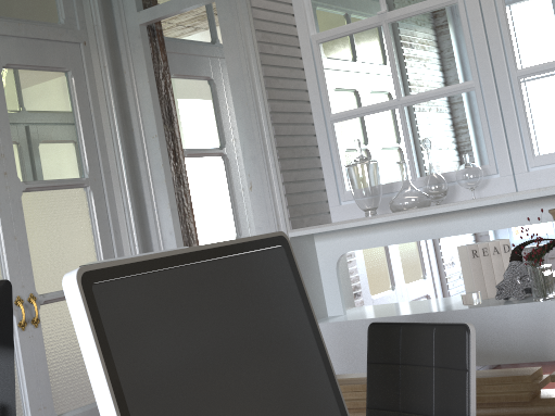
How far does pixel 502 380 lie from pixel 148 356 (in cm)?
235

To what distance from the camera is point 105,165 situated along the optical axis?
12.4ft

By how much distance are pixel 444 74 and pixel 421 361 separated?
141 centimetres

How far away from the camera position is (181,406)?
1.13m

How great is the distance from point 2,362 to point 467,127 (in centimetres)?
230

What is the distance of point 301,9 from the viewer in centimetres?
386

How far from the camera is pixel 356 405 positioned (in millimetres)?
3456

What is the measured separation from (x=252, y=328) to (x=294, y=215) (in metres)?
2.32

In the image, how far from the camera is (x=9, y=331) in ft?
5.67

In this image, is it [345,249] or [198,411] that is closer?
[198,411]

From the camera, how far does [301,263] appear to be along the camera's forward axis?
364 cm

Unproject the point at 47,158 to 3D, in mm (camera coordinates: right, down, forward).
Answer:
(-862, -187, 3537)

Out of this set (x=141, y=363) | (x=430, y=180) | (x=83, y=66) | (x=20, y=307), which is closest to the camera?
(x=141, y=363)

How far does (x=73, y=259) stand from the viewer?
358 centimetres

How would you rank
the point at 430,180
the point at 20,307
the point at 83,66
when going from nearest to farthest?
the point at 20,307
the point at 430,180
the point at 83,66

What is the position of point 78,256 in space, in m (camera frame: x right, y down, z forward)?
(-0.75, 0.19, 3.60)

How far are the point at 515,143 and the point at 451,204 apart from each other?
40 cm

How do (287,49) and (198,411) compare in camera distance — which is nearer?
(198,411)

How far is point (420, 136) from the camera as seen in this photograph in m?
3.69

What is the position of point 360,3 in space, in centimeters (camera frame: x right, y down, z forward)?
(32, -79, 377)

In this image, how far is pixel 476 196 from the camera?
141 inches

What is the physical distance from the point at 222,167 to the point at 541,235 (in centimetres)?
334

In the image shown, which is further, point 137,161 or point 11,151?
point 137,161
